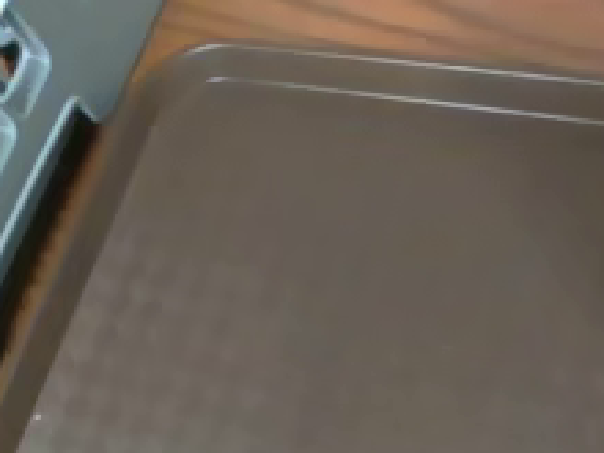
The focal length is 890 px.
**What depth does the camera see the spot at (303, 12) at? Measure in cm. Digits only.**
47.7

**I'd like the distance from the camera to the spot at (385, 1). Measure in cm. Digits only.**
46.7

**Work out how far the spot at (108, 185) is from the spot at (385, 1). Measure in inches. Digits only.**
6.5

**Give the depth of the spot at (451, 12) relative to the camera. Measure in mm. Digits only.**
455

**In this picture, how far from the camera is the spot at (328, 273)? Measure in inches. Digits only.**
15.9

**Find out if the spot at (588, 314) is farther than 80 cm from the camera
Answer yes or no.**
no

